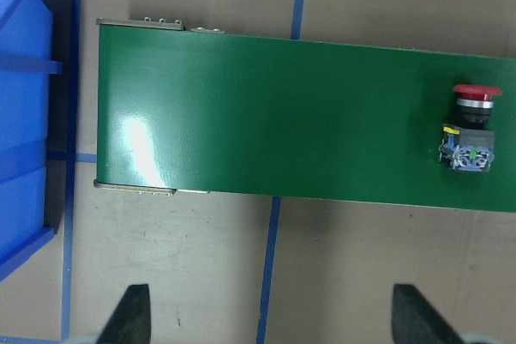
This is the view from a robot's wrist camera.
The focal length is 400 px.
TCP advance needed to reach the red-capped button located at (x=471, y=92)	217 millimeters
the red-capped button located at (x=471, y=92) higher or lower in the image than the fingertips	higher
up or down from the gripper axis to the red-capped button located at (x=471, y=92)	up
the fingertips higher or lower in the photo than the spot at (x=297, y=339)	higher
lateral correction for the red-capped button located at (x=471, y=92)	194 millimeters right
